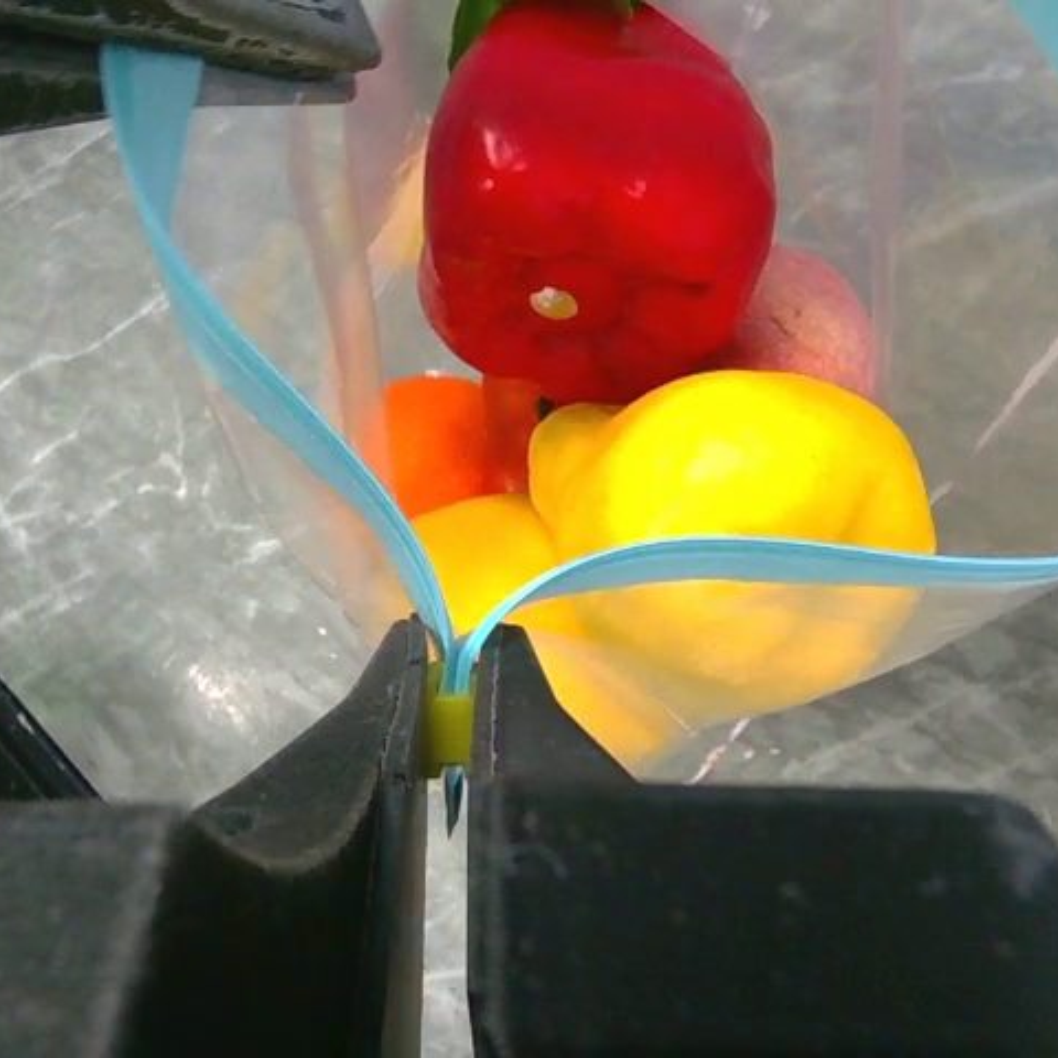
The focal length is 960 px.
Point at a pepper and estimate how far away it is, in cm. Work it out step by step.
Location: (600, 210)
Opposite edges: (423, 194), (773, 211)
Size in the image = √((773 − 423)² + (211 − 194)²) = 350 px
Actual size ≈ 6.2 cm
Distance = focal length × actual size ÷ size in the image = 960 × 6.2 ÷ 350 = 17.0 cm
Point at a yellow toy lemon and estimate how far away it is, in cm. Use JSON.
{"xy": [750, 452], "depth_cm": 16.7}
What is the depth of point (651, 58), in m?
0.164
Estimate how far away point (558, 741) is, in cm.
9.4
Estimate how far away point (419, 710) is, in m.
0.103
